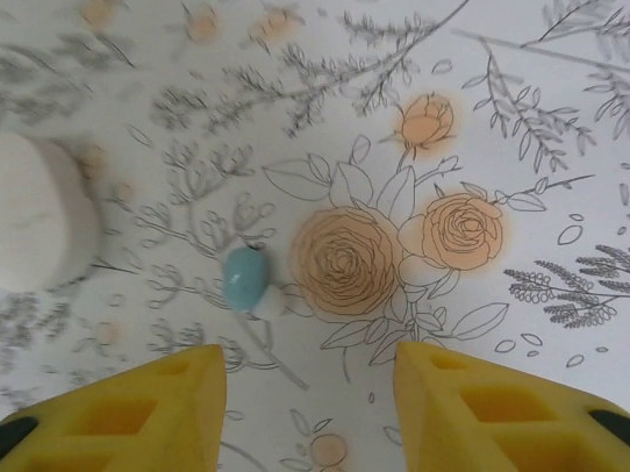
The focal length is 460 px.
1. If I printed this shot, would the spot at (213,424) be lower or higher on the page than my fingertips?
The spot at (213,424) is lower in the shot.
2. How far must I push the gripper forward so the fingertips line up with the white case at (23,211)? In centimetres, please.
Estimated 6.9 centimetres.
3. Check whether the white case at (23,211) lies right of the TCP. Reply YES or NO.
NO.
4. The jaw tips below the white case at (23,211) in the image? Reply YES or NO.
YES.
